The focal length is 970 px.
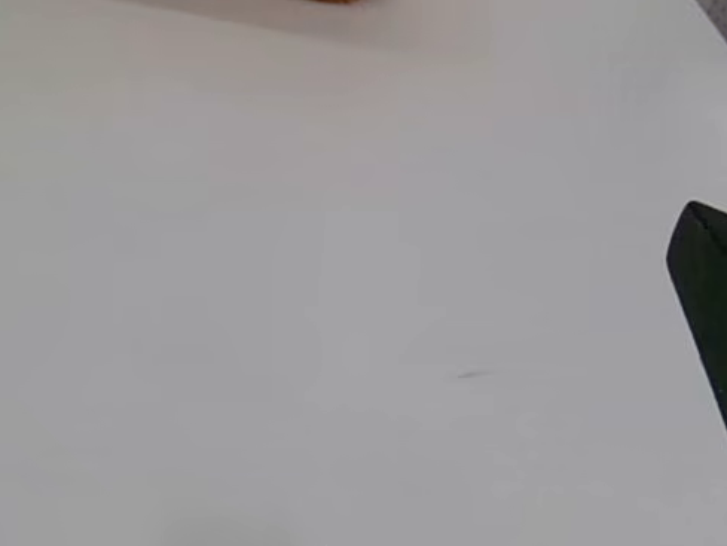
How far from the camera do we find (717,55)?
0.578 m

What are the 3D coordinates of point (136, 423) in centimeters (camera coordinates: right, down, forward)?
(-6.0, 3.9, 24.8)

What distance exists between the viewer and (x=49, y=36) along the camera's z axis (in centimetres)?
38.9

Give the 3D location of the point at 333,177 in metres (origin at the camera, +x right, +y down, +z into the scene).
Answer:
(-0.013, -0.036, 0.368)

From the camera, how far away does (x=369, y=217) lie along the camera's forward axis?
0.355m

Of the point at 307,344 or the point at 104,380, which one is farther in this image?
the point at 307,344

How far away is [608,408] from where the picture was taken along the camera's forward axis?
31.1 centimetres

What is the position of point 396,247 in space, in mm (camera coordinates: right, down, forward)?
(10, -9, 345)

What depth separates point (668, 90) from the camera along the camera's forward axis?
0.522 m

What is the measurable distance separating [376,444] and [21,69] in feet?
0.689

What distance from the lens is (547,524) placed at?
0.267 m

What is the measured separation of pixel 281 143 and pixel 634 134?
182 mm

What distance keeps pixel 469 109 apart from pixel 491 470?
0.695 feet

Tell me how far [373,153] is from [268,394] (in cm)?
14.8

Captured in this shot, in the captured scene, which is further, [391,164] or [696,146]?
[696,146]

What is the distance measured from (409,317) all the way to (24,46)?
0.194 meters

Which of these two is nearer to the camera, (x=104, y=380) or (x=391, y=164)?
(x=104, y=380)

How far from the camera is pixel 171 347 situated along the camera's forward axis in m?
0.273

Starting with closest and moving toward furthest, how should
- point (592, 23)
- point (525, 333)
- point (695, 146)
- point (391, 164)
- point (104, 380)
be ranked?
point (104, 380)
point (525, 333)
point (391, 164)
point (695, 146)
point (592, 23)

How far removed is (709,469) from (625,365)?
0.043 metres

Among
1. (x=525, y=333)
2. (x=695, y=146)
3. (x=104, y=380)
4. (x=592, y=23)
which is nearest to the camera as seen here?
(x=104, y=380)

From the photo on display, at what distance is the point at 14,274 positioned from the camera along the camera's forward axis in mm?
276

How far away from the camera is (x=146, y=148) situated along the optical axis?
0.348 meters
